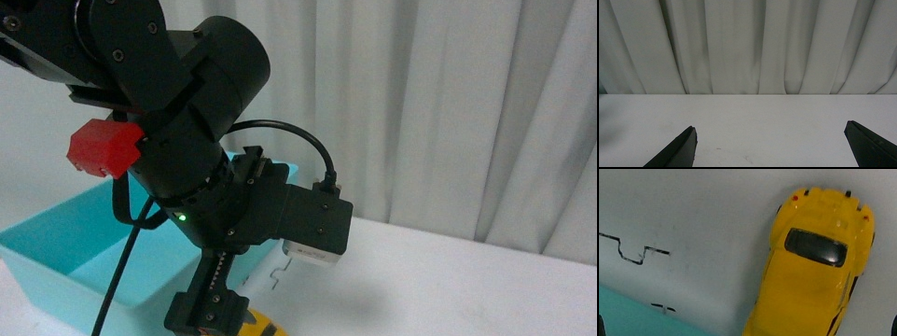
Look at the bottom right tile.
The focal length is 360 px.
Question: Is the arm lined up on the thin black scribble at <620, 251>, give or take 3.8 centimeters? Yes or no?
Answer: no

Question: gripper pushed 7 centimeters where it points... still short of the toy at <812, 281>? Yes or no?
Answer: no

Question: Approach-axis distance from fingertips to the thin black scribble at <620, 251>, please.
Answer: around 12.7 centimeters

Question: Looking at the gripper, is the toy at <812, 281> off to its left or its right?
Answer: right

